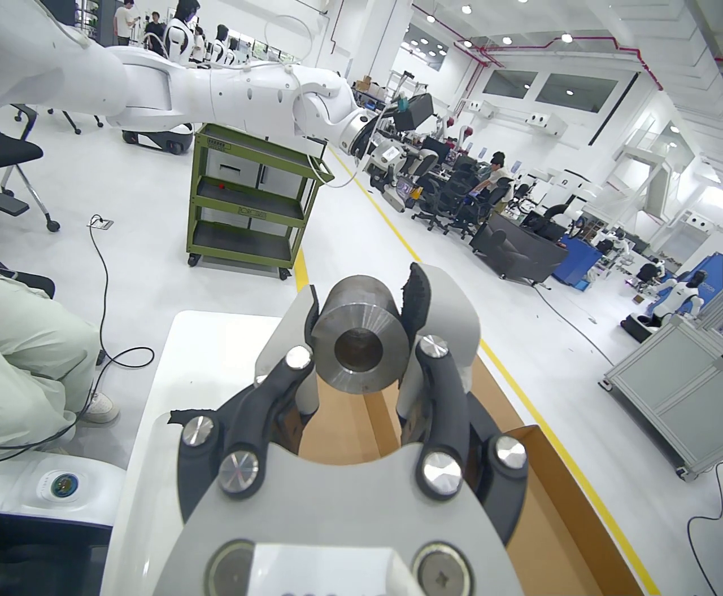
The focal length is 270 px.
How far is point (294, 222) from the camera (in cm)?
157.7
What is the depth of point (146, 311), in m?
1.276
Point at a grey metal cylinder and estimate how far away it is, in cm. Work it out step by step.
Position in the image: (360, 346)
Opposite edges: (313, 342), (403, 327)
Apparent span = sqrt((403 - 313)^2 + (342 - 327)^2) = 91 px
True span ≈ 3.5 cm
Depth = focal length * true span / apparent span = 270 * 3.5 / 91 = 10.4 cm
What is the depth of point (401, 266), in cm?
250.0
